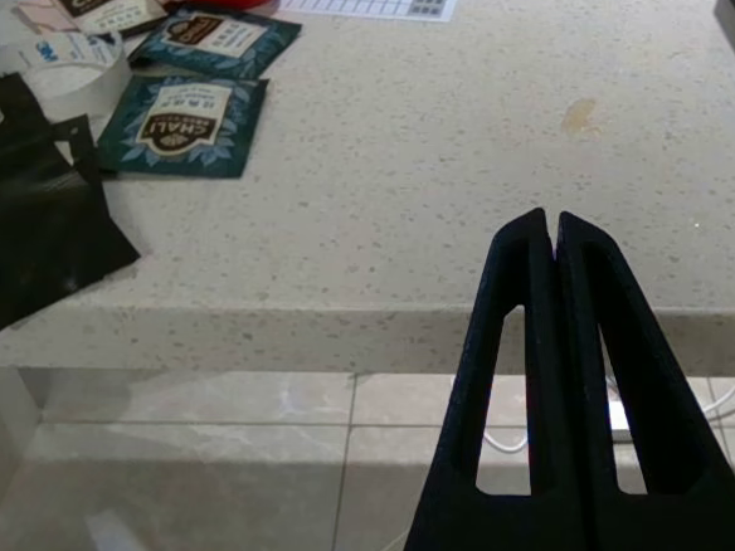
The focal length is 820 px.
**Next: the surface at 405,307 or the surface at 249,18, which is closer to the camera? Tell me briefly.**
the surface at 405,307

**Quick one: depth of the surface at 296,225? Tell me briefly.**
About 0.362 m.

**Please determine whether the surface at 79,469 is closer to the camera than the surface at 307,302.**
nope

**Where along the depth axis is the surface at 0,491, counting from the camera? Tell me briefly.**
1.446 m.

**Between the surface at 0,491 and the surface at 249,18, how far is it? Tell me briefly.**
1.194 m

**I need the actual distance from the surface at 307,302 to the surface at 125,523, not the on-screen one. Tell me briefly.**
Close to 1.176 m.

**What's the range from the camera to the surface at 125,523? Answer in a sentence.**
The surface at 125,523 sits about 1.376 m away.

